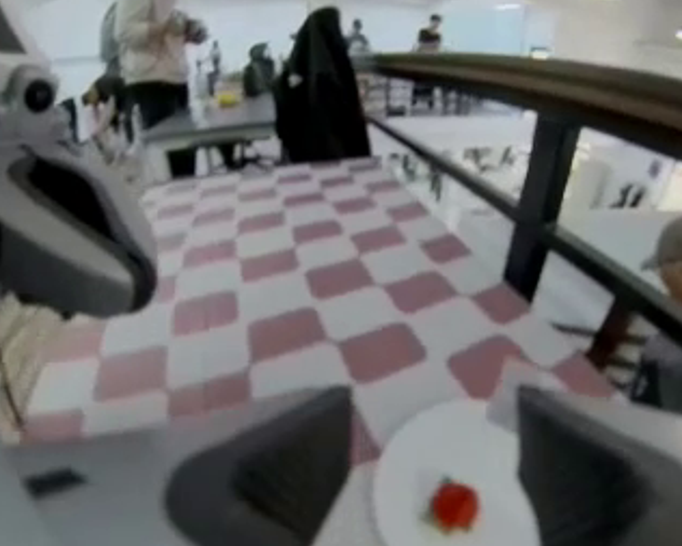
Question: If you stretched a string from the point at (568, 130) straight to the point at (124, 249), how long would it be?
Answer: 43.6 centimeters.

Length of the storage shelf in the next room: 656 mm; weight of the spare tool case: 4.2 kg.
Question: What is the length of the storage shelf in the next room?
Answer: The storage shelf in the next room is 656 mm long.

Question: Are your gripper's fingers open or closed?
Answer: Open

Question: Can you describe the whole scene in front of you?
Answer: You are looking along a table covered with a red and white checkered cloth, with your gripper's dark fingers close to the camera and a white plate holding a small red item between them. Another grey robotic part is visible on the left, and a dark railing runs along the right side. In the background is a bright indoor space with several people and a table with items on it.

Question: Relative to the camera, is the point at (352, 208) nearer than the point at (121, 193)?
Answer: No.

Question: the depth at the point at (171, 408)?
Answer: 29.8 centimeters.

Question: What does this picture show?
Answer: It shows a robot gripper's view of a checkered tabletop with a small red item on a white plate, in a bright room with people in the background.

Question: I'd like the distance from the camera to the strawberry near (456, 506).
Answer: 19.7 centimeters.

